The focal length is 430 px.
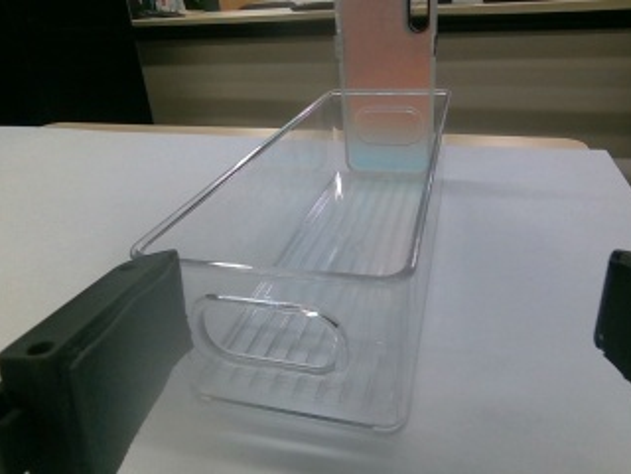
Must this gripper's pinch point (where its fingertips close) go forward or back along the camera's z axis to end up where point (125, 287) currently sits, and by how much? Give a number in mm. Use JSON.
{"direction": "back", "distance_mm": 36}

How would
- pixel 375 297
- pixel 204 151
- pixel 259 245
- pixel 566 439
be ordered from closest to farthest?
pixel 375 297
pixel 566 439
pixel 259 245
pixel 204 151

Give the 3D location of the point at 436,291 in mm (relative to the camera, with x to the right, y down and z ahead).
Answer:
(67, 30, 232)

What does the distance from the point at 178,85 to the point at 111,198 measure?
1.471 meters

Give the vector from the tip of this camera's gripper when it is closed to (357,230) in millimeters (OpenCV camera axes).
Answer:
(12, -11, 184)

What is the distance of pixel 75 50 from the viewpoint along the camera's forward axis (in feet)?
3.871

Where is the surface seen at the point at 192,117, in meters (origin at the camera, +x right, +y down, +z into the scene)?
(-0.489, -0.478, 1.758)

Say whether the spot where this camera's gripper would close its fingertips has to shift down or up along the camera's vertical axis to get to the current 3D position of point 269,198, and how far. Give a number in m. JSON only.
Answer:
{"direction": "up", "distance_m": 0.029}

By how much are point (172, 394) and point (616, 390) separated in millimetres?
188

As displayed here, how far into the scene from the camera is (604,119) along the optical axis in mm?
1333

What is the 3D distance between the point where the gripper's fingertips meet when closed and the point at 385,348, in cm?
4.3

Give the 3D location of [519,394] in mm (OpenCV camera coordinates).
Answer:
(85, 65, 171)

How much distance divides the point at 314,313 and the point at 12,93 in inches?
47.66

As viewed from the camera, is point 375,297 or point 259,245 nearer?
point 375,297

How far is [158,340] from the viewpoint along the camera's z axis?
81mm

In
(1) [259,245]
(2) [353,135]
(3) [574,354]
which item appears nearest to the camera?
(3) [574,354]

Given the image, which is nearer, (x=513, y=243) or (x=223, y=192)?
(x=223, y=192)

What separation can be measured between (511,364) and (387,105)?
22.8 centimetres

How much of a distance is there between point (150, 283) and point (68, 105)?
4.329 feet

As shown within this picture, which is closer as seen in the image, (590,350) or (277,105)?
(590,350)

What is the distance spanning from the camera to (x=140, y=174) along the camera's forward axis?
1.407 feet

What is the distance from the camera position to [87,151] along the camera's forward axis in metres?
0.507

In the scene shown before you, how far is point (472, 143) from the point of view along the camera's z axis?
485 millimetres

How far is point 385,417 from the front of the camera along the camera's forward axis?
6.31 inches

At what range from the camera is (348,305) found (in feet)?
0.437

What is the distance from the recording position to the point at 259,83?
160.3 cm

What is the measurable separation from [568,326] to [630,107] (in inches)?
58.55
